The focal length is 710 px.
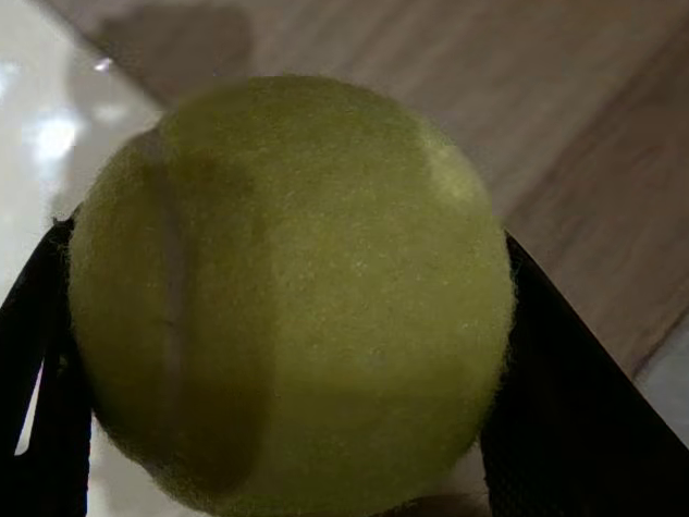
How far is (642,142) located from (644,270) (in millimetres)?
60

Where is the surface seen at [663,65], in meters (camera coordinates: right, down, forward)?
(0.134, -0.083, 0.340)

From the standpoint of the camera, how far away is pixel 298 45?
28.1cm

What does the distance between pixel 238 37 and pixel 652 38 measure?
18.0 centimetres

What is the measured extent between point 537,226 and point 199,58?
16.5 cm

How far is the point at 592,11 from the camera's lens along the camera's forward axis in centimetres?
32.2

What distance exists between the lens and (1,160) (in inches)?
9.91

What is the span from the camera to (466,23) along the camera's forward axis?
0.303 metres

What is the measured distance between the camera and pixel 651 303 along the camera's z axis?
14.42 inches

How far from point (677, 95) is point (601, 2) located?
57 mm

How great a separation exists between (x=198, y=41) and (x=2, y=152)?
0.086 meters

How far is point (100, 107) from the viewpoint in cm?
26.1

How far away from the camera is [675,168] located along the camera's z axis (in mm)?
357

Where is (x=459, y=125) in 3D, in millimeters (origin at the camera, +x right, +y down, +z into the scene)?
(45, -55, 311)

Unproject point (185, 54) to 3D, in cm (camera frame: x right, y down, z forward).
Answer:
(-6.2, -7.8, 26.9)

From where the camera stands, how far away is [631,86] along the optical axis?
33.6cm

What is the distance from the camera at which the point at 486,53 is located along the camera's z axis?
1.013ft
